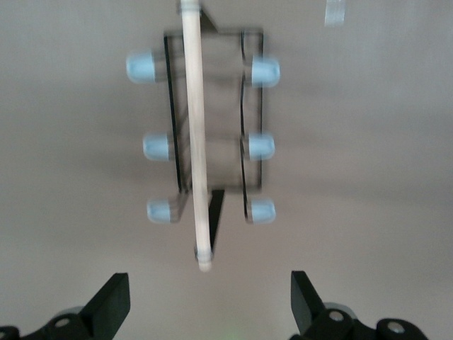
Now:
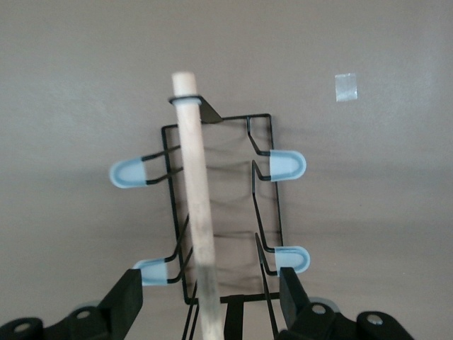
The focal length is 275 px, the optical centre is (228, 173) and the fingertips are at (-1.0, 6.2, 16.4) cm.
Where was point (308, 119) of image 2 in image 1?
[296, 39]
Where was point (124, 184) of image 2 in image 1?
[137, 80]
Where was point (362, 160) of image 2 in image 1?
[337, 81]
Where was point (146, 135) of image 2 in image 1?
[150, 42]
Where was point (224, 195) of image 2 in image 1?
[216, 104]
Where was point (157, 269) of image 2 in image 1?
[161, 143]
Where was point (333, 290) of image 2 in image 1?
[297, 190]
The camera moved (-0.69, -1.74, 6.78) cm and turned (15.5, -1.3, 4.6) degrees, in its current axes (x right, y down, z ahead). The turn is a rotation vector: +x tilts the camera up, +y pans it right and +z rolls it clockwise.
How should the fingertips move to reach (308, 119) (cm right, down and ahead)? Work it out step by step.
In image 1: (296, 39)
Lens distortion: small
Corrected for the turn = (296, 39) rotated by (-15.5, 1.3, -4.6) degrees = (289, 117)
Disparity in x = 289 - 308 = -19 px
Pixels from centre = 289 - 228 = 61 px
Depth = (focal length · move right - pixels from centre · move ahead) / disparity = (275 · (-0.69) - 61 · 6.78) / (-19) = (-189.75 - 413.58) / (-19) = -603.33 / (-19) = 31.8 cm
Right of the camera = (x - centre x) · depth / focal length = (308 - 228) · 31.8 / 275 = 9.3 cm
Down from the camera = (y - centre y) · depth / focal length = (119 - 173) · 31.8 / 275 = -6.2 cm
Offset = (right, down, depth) - fingertips = (9.3, -6.2, 31.8) - (-1.0, 6.2, 16.4) = (10.3, -12.4, 15.4) cm
Would closing now pinch that exact spot? no
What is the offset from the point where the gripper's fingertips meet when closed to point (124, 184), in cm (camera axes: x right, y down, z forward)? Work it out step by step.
In image 1: (137, 80)
Lens distortion: small
Corrected for the turn = (137, 80) rotated by (-15.5, 1.3, -4.6) degrees = (144, 165)
Disparity in x = 144 - 124 = 20 px
Pixels from centre = 144 - 228 = -84 px
Depth = (focal length · move right - pixels from centre · move ahead) / disparity = (275 · (-0.69) - (-84) · 6.78) / 20 = (-189.75 - (-569.52)) / 20 = 379.77 / 20 = 19.0 cm
Right of the camera = (x - centre x) · depth / focal length = (124 - 228) · 19.0 / 275 = -7.2 cm
Down from the camera = (y - centre y) · depth / focal length = (184 - 173) · 19.0 / 275 = 0.8 cm
Offset = (right, down, depth) - fingertips = (-7.2, 0.8, 19.0) - (-1.0, 6.2, 16.4) = (-6.2, -5.4, 2.6) cm
Would closing now pinch that exact spot? no
